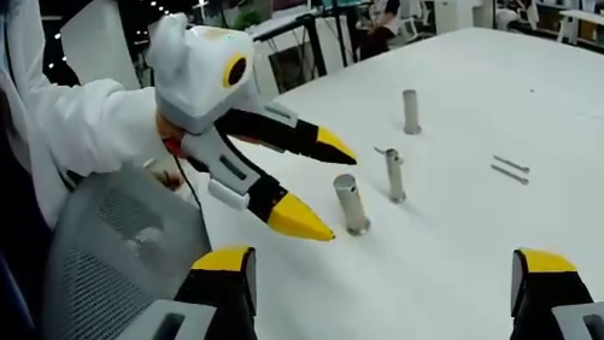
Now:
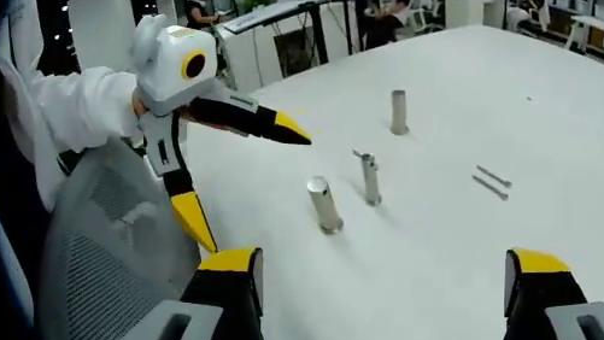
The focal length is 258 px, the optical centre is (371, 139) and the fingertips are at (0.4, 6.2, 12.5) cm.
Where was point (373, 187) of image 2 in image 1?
[397, 184]
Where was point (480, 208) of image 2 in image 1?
[502, 195]
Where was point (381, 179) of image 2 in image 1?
[404, 174]
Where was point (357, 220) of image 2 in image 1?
[383, 217]
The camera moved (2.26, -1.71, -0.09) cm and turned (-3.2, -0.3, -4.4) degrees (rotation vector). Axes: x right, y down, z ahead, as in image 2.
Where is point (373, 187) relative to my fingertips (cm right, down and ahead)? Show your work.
In image 1: (397, 184)
Lens distortion: small
With the camera's turn undone = (397, 184) rotated by (3.2, 0.3, 4.4) degrees = (395, 171)
Parallax in x = 395 - 373 = 22 px
Pixels from centre = 395 - 371 = 24 px
Depth = (focal length * move right - pixels from centre * move ahead) / parallax = (258 * 2.26 - 24 * (-0.09)) / 22 = (583.08 - (-2.16)) / 22 = 585.24 / 22 = 26.6 cm
Right of the camera = (x - centre x) * depth / focal length = (373 - 371) * 26.6 / 258 = 0.2 cm
Down from the camera = (y - centre y) * depth / focal length = (187 - 139) * 26.6 / 258 = 4.9 cm
From the fingertips = (right, down, depth) - fingertips = (0.2, 4.9, 26.6) - (0.4, 6.2, 12.5) = (-0.2, -1.3, 14.1) cm
Is that point where the fingertips would close? no
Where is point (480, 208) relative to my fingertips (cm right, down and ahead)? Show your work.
In image 1: (502, 195)
Lens distortion: too large to triangulate
Depth by eye ~ 25.4 cm
Right of the camera ~ 11.8 cm
Down from the camera ~ 7.5 cm
From the fingertips = (right, down, depth) - fingertips = (11.8, 7.5, 25.4) - (0.4, 6.2, 12.5) = (11.4, 1.3, 12.9) cm
Is that point where the fingertips would close? no
